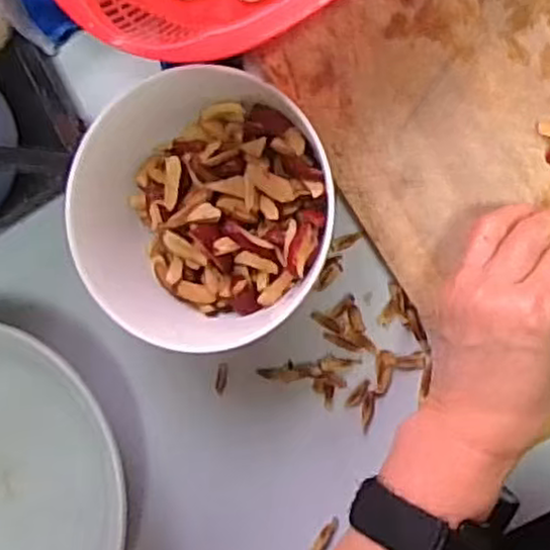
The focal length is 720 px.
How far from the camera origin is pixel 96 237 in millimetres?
426

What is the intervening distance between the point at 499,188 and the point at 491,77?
2.50 inches

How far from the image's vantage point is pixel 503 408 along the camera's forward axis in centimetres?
33.2

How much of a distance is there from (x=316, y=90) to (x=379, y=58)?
0.04 meters

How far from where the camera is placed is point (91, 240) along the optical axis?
42.3cm

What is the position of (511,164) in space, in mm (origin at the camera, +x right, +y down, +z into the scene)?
(134, -63, 389)

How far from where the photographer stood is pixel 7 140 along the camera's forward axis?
45.2 centimetres

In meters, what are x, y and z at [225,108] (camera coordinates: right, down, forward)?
(-0.028, -0.100, 0.423)

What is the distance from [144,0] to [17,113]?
0.413 feet

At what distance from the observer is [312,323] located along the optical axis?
0.46 m

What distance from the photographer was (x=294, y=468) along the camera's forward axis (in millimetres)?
471

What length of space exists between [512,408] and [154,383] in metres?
0.24

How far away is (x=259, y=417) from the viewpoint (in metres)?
0.47

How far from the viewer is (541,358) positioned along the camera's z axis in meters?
0.33

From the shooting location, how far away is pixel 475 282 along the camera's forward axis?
343 mm

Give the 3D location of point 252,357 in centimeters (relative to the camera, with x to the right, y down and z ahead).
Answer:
(-1.2, 5.0, 47.0)

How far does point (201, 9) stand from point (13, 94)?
142 mm

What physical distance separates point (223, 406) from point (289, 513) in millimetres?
77
